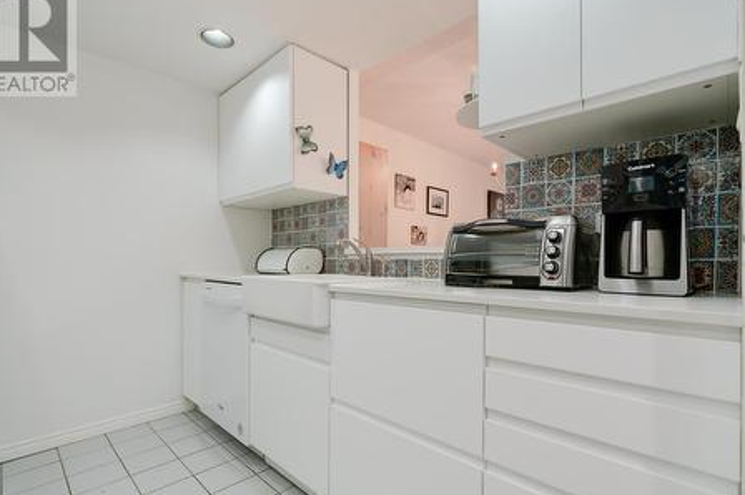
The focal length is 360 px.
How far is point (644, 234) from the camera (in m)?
0.93
